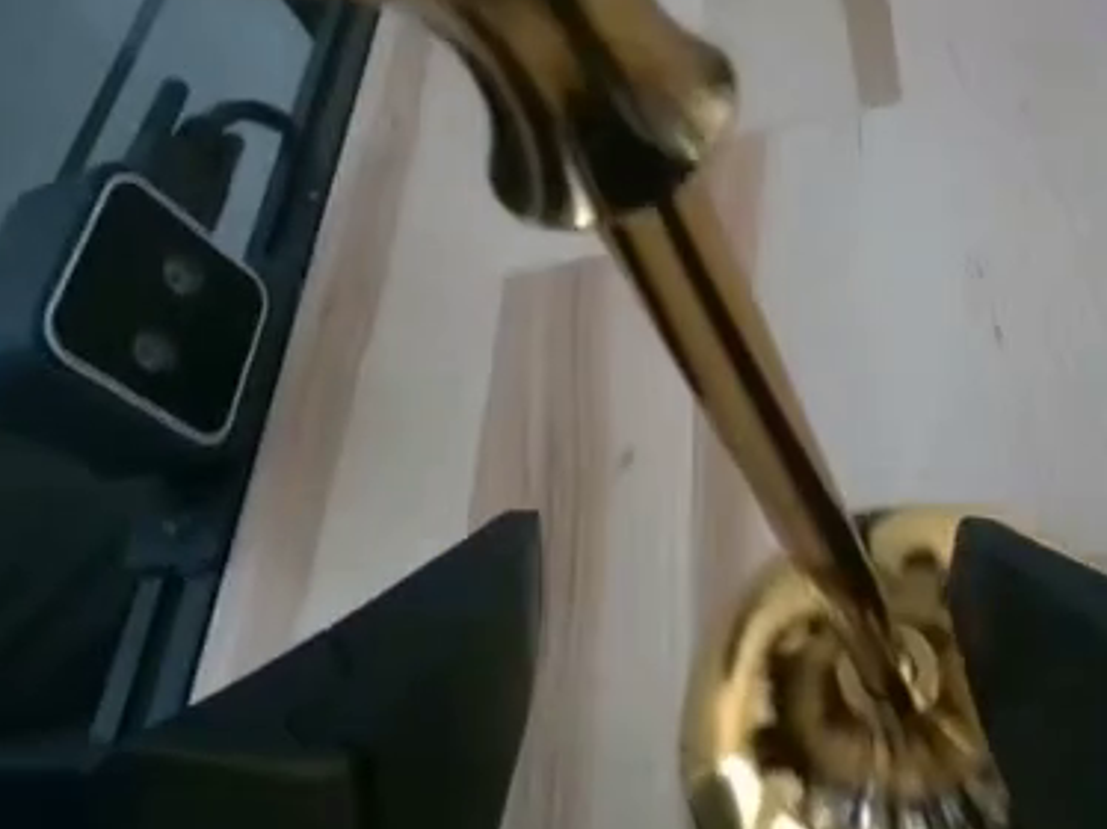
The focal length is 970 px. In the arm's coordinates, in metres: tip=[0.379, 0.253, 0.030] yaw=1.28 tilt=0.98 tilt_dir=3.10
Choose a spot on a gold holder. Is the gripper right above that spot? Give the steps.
Gold holder: at (845, 786)
Going straight down, the gripper lands at: (753, 555)
Gap right in the image ~ 0.003 m
Gap up in the image ~ -0.019 m
Image right, in the arm's axes = (cos(yaw), sin(yaw)) = (cos(1.28), sin(1.28)) = (0.287, 0.958)
Image up, in the arm's axes = (-sin(yaw), cos(yaw)) = (-0.958, 0.287)
Move = gap right * image right + gap up * image up = 0.003 * (0.287, 0.958) + (-0.019) * (-0.958, 0.287) = (0.019, -0.003) m
New position = tip + move = (0.379, 0.253) + (0.019, -0.003) = (0.398, 0.250) m
Length of the move = sqrt(0.019**2 + (-0.003)**2) = 0.019 m
Lined up (within 0.02 m)? 0.019 < 0.02, so yes
